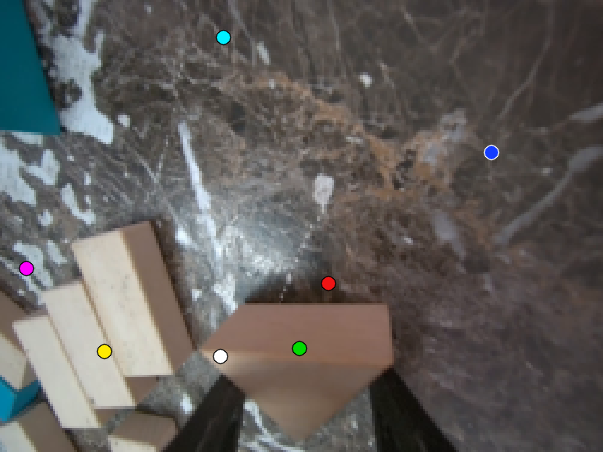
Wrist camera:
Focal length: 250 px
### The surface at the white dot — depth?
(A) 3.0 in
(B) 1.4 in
A

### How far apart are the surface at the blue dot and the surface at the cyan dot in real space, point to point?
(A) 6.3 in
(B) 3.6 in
B

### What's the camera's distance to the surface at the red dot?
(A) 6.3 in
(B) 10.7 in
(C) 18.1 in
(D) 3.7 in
D

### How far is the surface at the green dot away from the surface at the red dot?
1.1 in

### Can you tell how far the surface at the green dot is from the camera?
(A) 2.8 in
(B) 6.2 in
A

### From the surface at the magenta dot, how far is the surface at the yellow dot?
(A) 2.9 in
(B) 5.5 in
A

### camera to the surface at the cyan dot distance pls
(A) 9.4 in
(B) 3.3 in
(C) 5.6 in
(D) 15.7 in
B

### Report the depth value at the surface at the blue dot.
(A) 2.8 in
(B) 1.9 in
A

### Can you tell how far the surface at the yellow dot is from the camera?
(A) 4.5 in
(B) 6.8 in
A

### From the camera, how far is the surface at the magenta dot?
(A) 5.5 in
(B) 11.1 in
A

